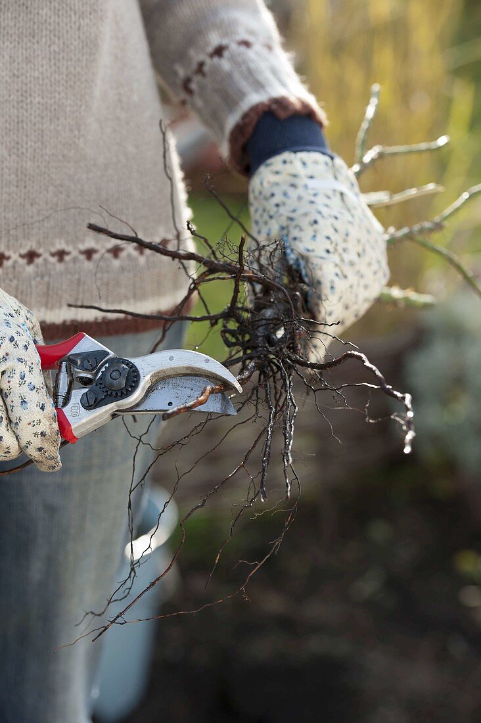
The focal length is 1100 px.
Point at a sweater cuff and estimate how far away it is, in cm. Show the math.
Location: (243, 89)
Edge pixels: (179, 81), (314, 98)
Apparent span = sqrt((314 - 179)^2 + (98 - 81)^2) = 136 px
Real span ≈ 9.5 cm
Distance = focal length * real span / apparent span = 1100 * 9.5 / 136 = 76.8 cm
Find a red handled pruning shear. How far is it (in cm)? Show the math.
Location: (128, 382)
Edge pixels: (54, 384), (238, 382)
Apparent span = sqrt((238 - 54)^2 + (384 - 382)^2) = 184 px
Real span ≈ 10.5 cm
Distance = focal length * real span / apparent span = 1100 * 10.5 / 184 = 62.8 cm
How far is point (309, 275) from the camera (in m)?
0.72
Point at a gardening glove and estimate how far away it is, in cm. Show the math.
Location: (321, 234)
Edge pixels: (282, 153), (360, 315)
Apparent span = sqrt((360 - 282)^2 + (315 - 153)^2) = 180 px
Real span ≈ 12.1 cm
Distance = focal length * real span / apparent span = 1100 * 12.1 / 180 = 73.9 cm
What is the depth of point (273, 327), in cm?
71.6
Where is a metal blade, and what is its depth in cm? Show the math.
Location: (181, 397)
Edge pixels: (122, 410), (228, 397)
Apparent span = sqrt((228 - 122)^2 + (410 - 397)^2) = 107 px
Real span ≈ 6.2 cm
Distance = focal length * real span / apparent span = 1100 * 6.2 / 107 = 63.7 cm
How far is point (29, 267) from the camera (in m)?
0.71
